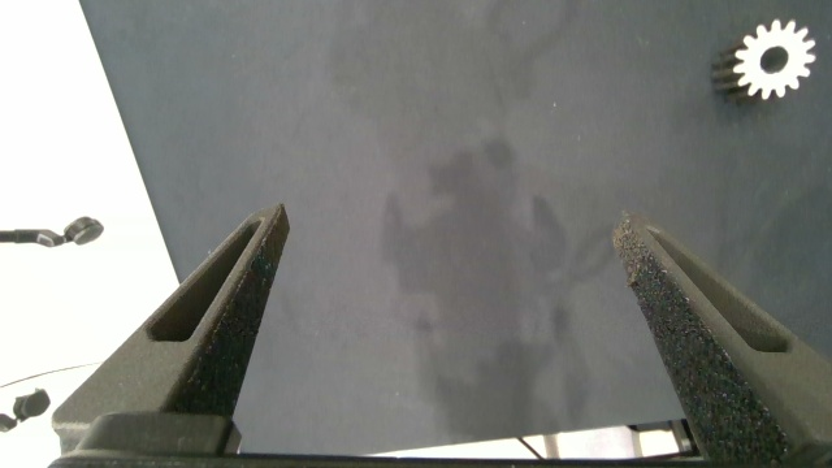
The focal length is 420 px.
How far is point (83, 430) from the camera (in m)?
0.062
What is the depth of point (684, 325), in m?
0.090
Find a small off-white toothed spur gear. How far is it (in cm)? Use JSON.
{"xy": [763, 65], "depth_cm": 25.6}
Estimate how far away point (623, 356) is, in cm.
31.9
